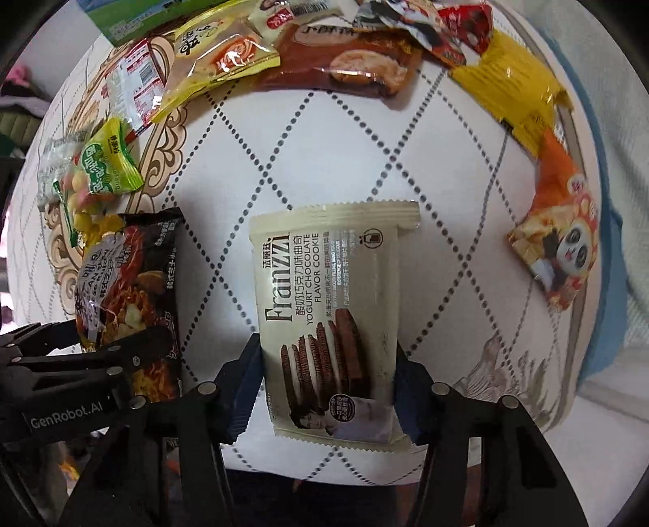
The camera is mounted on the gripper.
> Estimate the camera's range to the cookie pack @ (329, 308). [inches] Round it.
Maybe 3 in.
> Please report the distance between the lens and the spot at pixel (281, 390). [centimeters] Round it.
It's about 10 cm away.
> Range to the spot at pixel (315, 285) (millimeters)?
It's roughly 90 mm from the lens.
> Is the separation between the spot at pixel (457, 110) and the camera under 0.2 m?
yes
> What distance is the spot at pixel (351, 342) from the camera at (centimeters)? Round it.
Roughly 9 cm from the viewpoint.
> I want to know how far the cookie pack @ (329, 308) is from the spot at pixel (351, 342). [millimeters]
Just about 14 mm.
